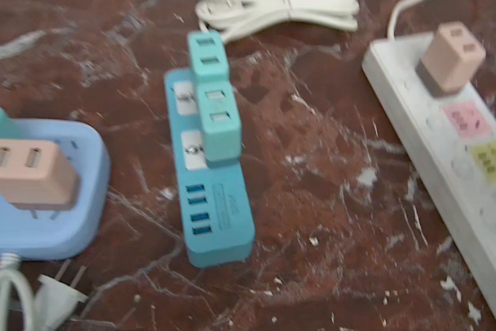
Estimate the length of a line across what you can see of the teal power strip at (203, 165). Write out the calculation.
Real size ≈ 4.7 cm
Edges: (176, 170), (237, 160)
Size in the image = √((237 − 176)² + (170 − 160)²) = 62 px
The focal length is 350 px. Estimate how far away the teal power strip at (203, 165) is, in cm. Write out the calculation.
Depth = focal length × real size ÷ size in the image = 350 × 4.7 ÷ 62 = 26.5 cm
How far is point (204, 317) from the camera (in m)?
0.25
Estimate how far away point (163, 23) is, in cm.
38.6
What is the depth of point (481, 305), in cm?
26.8
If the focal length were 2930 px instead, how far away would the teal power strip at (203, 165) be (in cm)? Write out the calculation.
Depth = focal length × real size ÷ size in the image = 2930 × 4.7 ÷ 62 = 222.1 cm
